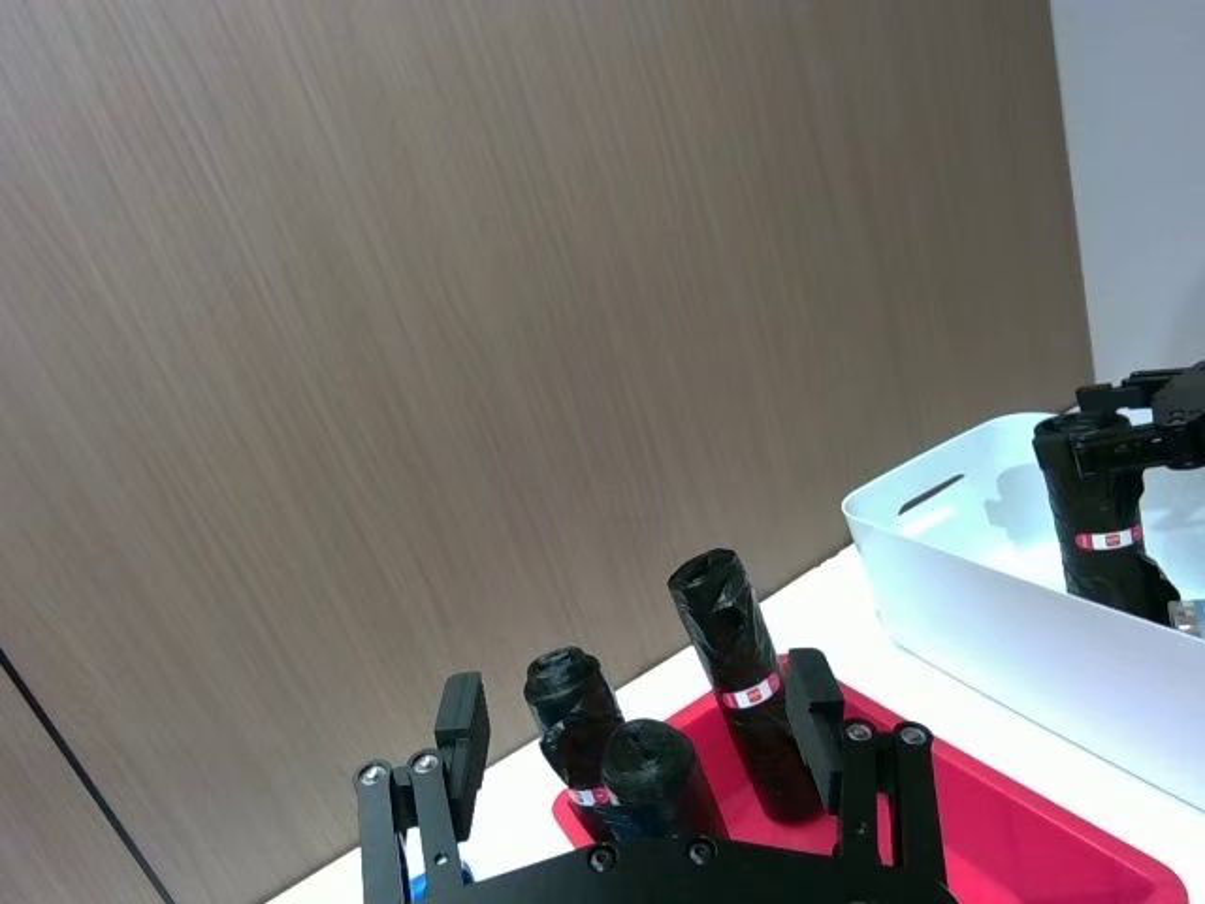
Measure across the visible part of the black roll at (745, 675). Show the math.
Physical size ≈ 16.3 cm
Edges: (697, 556), (802, 818)
Size in pixels = √((802 - 697)² + (818 - 556)²) = 282 px
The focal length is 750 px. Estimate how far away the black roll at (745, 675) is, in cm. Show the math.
Distance from the camera = focal length · physical size / size in pixels = 750 · 16.3 / 282 = 43.4 cm
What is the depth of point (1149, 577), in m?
0.41
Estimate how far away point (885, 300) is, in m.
0.70
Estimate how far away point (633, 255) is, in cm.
57.8
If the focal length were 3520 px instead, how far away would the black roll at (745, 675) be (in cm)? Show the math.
Distance from the camera = focal length · physical size / size in pixels = 3520 · 16.3 / 282 = 203.5 cm
